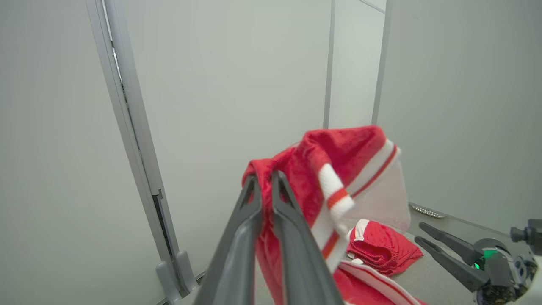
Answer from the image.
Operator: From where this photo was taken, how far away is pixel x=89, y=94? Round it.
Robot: About 0.36 m.
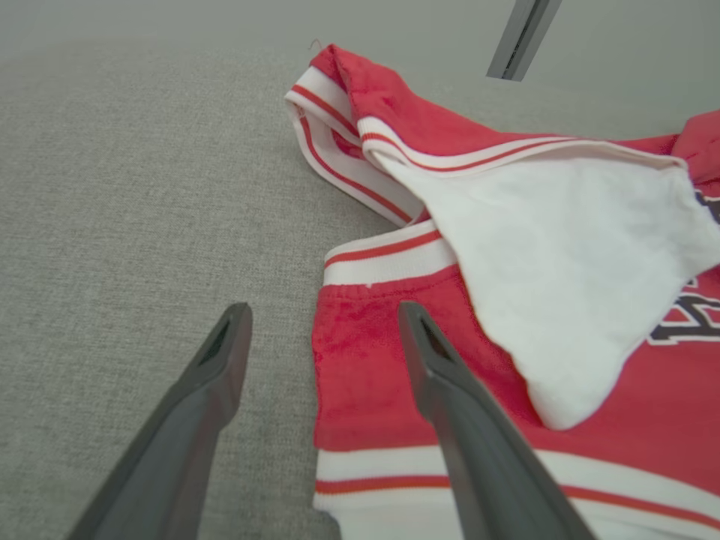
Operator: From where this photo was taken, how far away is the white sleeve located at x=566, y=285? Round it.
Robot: About 0.15 m.
